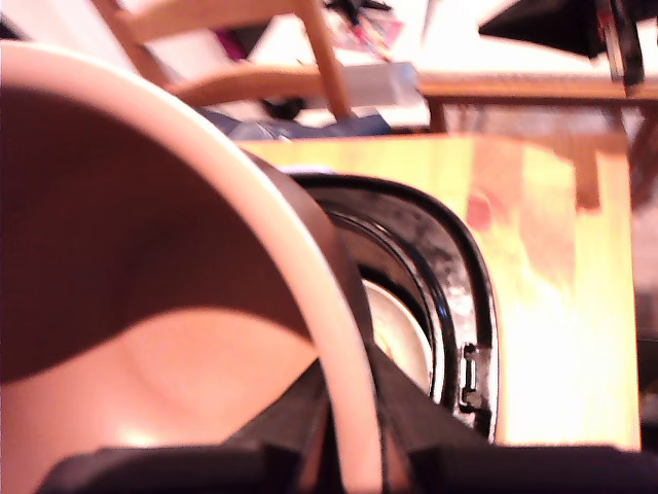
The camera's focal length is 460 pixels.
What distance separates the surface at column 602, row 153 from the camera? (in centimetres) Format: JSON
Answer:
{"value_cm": 37.8}
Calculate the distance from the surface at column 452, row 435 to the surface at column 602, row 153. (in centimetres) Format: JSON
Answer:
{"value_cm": 37.2}
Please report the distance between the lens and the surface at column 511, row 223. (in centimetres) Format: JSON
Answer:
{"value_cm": 37.3}
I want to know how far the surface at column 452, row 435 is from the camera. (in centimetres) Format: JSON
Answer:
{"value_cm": 8.1}
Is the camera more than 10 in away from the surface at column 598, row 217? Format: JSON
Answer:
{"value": true}
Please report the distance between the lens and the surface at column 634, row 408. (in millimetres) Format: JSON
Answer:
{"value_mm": 303}
